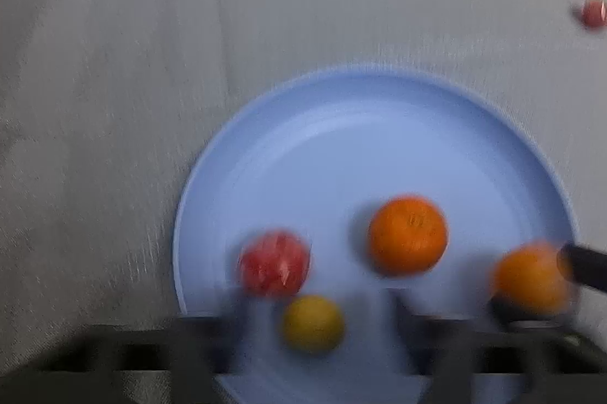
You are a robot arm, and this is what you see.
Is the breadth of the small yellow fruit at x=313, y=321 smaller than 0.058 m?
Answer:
yes
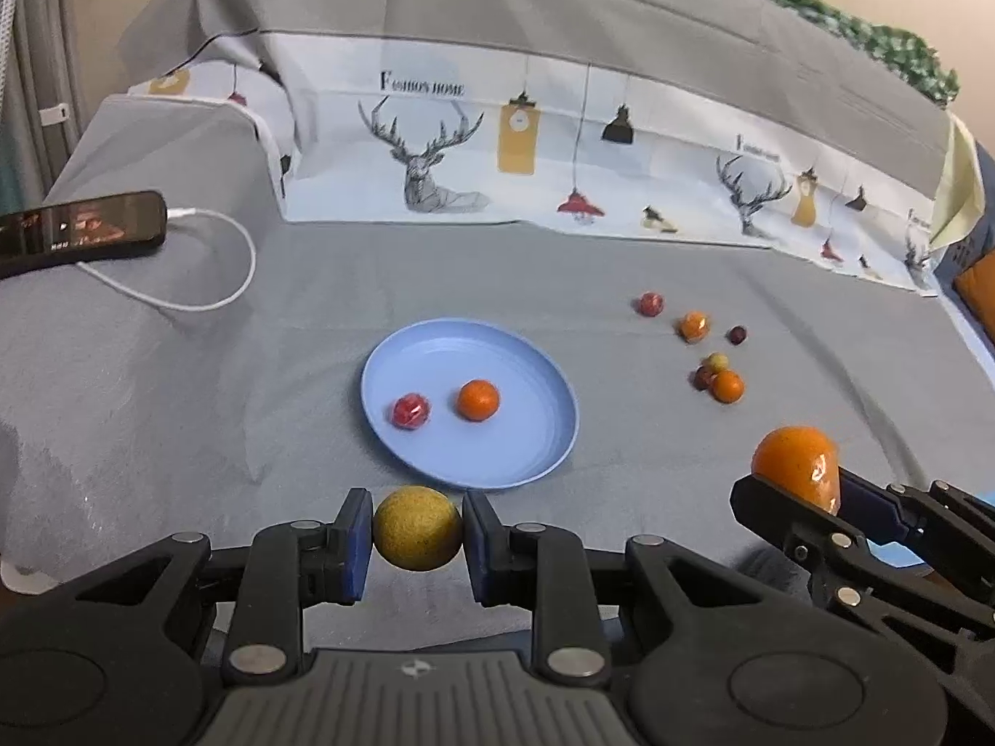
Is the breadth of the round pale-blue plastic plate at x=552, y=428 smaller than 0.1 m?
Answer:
no
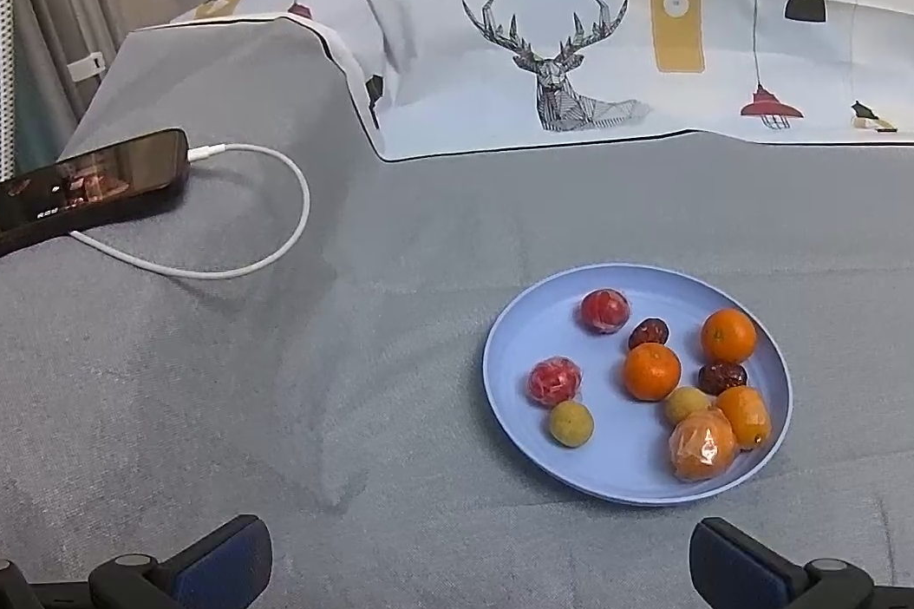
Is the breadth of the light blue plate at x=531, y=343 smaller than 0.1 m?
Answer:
no
